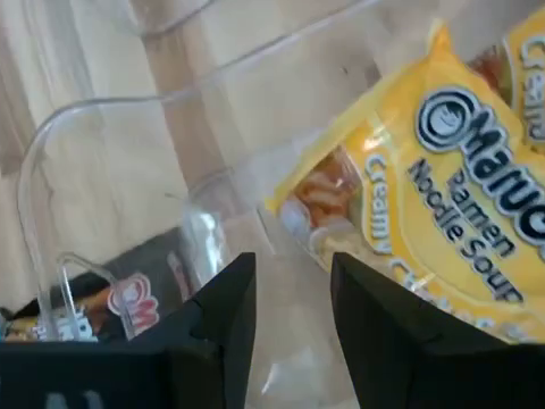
- camera range to the point at (343, 323): 9.9 centimetres
- true distance the point at (367, 213) to the point at (332, 56): 11.7 centimetres
- the point at (78, 244)–the point at (476, 382) distance: 25.2 centimetres
- distance camera to the point at (412, 227): 14.2 centimetres
- measured distance the point at (412, 227) to the point at (343, 323): 6.0 centimetres
- more distant of the point at (367, 213) / the point at (476, 382): The point at (367, 213)
- range to the point at (78, 244): 24.5 centimetres
